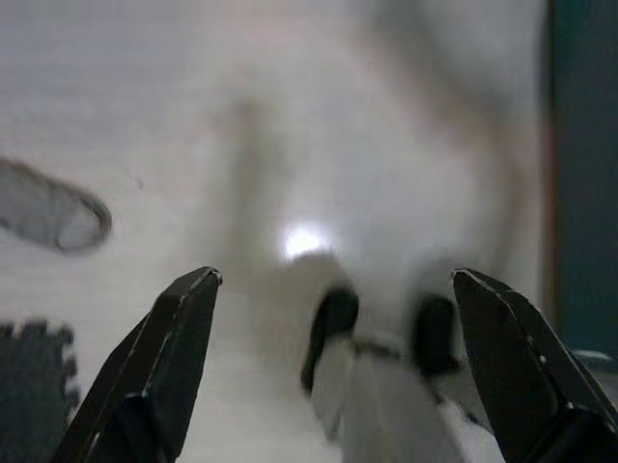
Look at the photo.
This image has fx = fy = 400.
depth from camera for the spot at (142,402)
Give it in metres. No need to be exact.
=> 0.07 m
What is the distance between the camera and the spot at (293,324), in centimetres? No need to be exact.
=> 63 cm
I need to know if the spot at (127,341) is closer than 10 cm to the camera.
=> yes
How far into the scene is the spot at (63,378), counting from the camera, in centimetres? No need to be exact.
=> 59 cm
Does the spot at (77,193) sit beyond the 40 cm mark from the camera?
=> yes
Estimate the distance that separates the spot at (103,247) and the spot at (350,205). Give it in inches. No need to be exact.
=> 15 in
